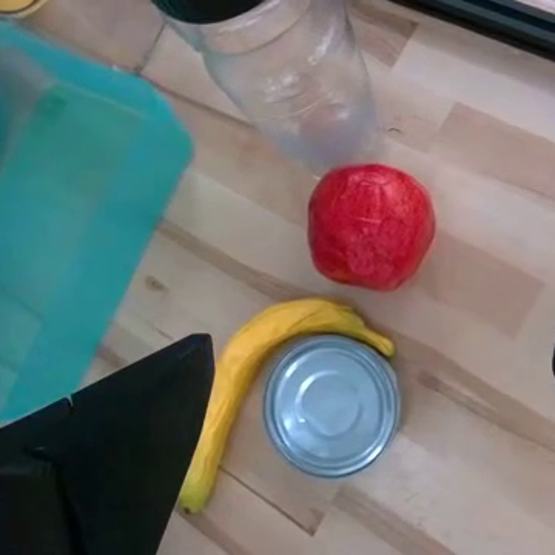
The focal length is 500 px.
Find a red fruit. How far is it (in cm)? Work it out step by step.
Pixel: (370, 228)
Endpoints: (309, 226), (433, 226)
Span in the image = 433 − 309 = 124 px
Physical span ≈ 7.3 cm
Distance = focal length × physical span ÷ span in the image = 500 × 7.3 ÷ 124 = 29.4 cm
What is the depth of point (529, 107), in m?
0.344
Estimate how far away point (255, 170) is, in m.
0.383
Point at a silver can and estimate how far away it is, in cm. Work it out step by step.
Pixel: (332, 392)
Endpoints: (332, 335), (332, 477)
Span in the image = 477 − 335 = 142 px
Physical span ≈ 8.5 cm
Distance = focal length × physical span ÷ span in the image = 500 × 8.5 ÷ 142 = 29.9 cm
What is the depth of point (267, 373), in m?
0.347
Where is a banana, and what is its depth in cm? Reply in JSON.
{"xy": [301, 316], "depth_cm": 32.4}
